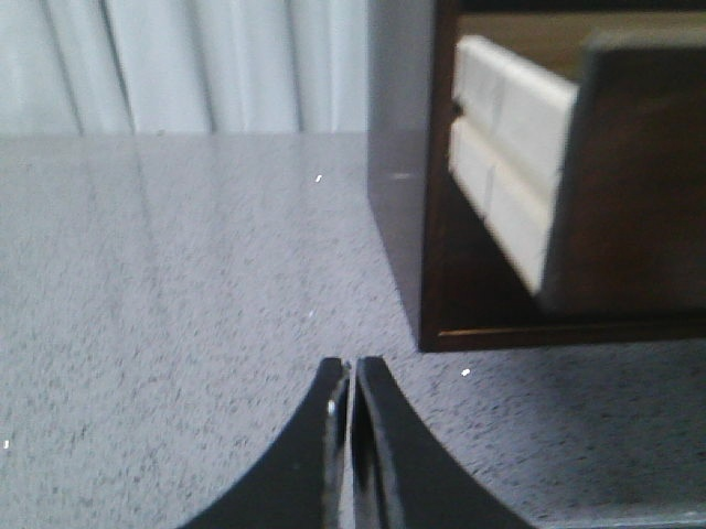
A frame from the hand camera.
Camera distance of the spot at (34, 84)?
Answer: Maybe 71.9 centimeters.
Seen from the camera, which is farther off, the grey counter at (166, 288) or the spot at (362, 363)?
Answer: The grey counter at (166, 288) is the farther one.
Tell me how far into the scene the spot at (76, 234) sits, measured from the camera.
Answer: Somewhere near 46.9 centimeters.
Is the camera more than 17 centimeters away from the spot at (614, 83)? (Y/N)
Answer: N.
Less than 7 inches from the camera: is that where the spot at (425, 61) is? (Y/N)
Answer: N.
